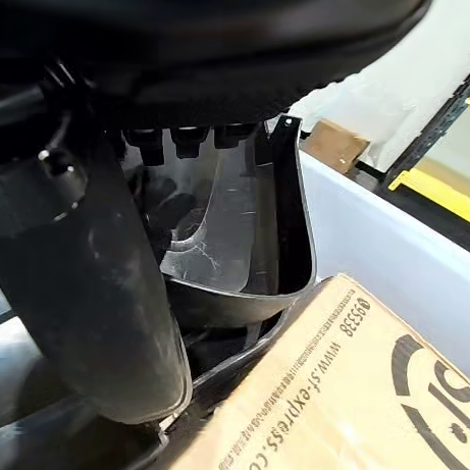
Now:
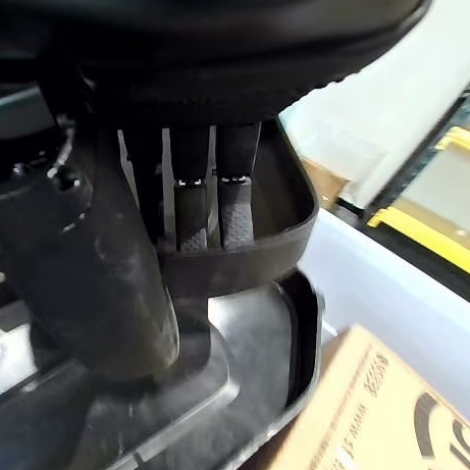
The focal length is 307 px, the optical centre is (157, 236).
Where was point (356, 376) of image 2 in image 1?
[332, 317]
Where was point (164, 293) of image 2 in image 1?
on the gripper
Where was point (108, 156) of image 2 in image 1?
on the gripper
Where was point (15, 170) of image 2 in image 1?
on the gripper
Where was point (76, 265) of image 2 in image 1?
on the gripper
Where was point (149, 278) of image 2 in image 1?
on the gripper
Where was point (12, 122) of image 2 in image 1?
on the gripper
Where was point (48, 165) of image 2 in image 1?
on the gripper
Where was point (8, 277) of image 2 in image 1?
on the gripper
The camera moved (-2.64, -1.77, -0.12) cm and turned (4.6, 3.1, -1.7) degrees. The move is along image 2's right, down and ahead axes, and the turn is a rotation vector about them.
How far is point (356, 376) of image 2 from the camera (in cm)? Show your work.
In image 1: (332, 317)
Lens distortion: small
Corrected for the turn = (332, 317) rotated by (-4.6, -3.1, 1.7) degrees = (312, 346)
Shift in x = 312 - 356 = -44 px
Pixels from centre = 312 - 157 = 155 px
Depth = (focal length · move right - pixels from centre · move ahead) / shift = (307 · (-2.64) - 155 · (-0.12)) / (-44) = (-810.48 - (-18.6)) / (-44) = -791.88 / (-44) = 18.0 cm
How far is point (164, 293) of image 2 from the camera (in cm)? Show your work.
In image 1: it moves with the camera, so can't triangulate
Estimated depth ≈ 9.1 cm
